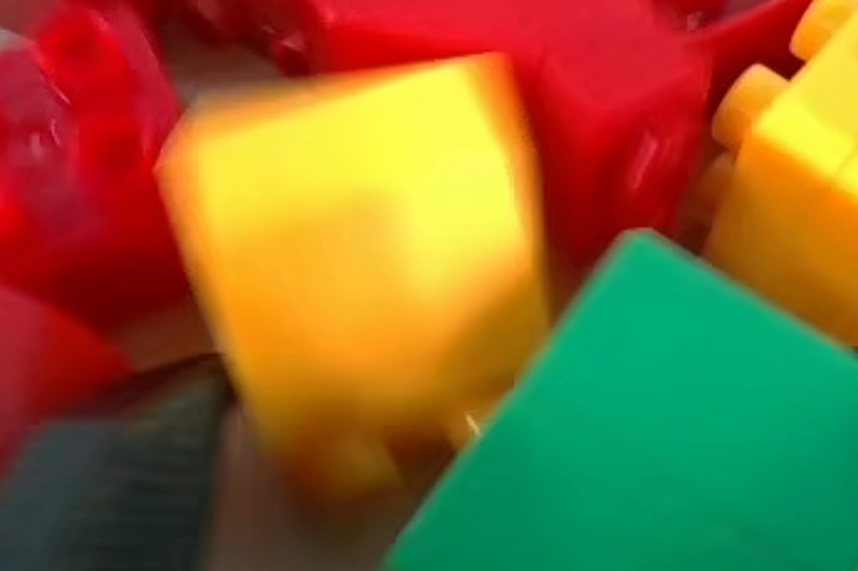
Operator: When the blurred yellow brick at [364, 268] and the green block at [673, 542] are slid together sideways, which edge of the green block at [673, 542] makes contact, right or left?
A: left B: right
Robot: A
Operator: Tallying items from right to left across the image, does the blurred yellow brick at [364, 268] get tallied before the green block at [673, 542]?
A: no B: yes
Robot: A
